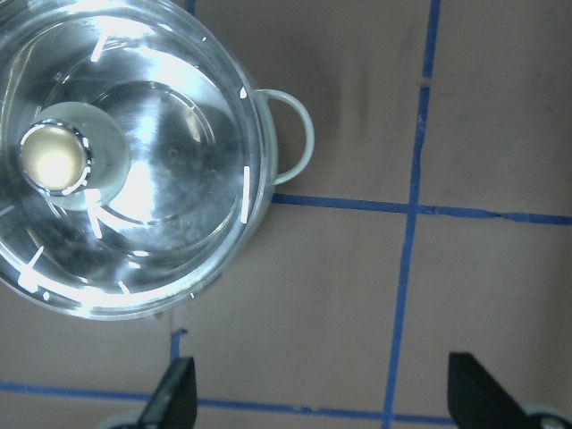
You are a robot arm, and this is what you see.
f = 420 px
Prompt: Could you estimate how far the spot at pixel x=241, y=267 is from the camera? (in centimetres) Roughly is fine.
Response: Somewhere near 45 centimetres.

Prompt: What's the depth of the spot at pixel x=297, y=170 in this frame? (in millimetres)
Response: Somewhere near 337 millimetres.

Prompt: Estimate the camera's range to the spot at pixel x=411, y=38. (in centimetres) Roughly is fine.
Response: I'd estimate 41 centimetres.

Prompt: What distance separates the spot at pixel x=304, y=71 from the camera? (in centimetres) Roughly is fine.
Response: Depth: 42 centimetres.

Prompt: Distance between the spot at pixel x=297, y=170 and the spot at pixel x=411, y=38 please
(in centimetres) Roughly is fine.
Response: Close to 19 centimetres.

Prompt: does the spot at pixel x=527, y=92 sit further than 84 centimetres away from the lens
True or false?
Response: false

